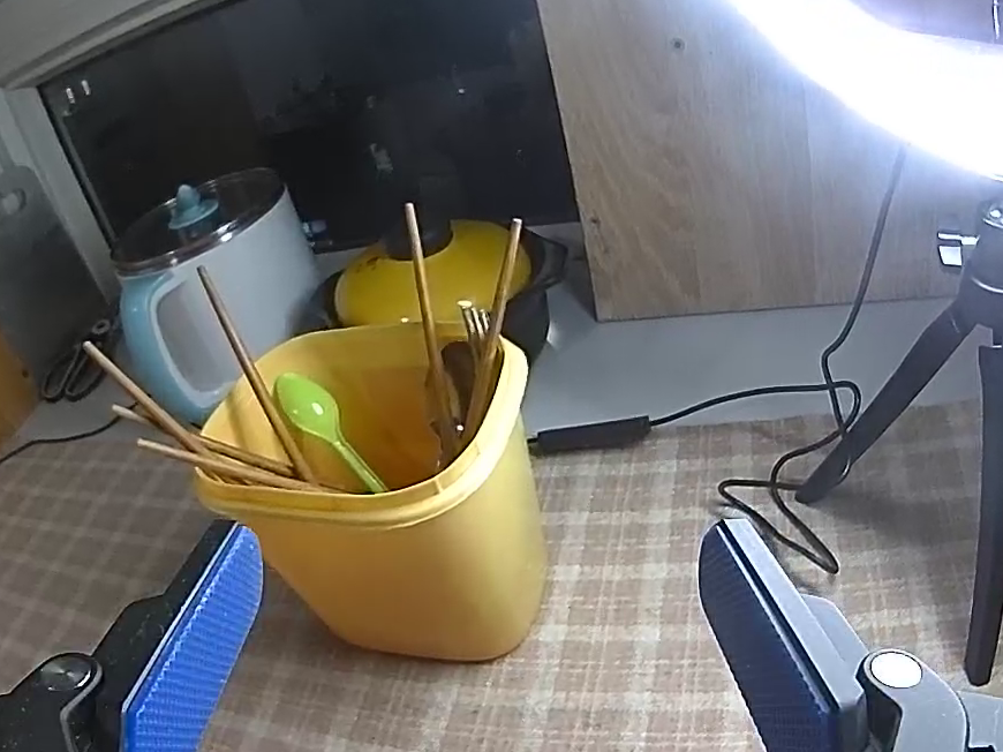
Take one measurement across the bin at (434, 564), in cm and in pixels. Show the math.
True size ≈ 16.4 cm
Opposite edges: (350, 329), (383, 650)
Apparent size = √((383 - 350)² + (650 - 329)²) = 323 px
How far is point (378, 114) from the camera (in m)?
0.631
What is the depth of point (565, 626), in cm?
33.9
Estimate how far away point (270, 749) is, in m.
0.312
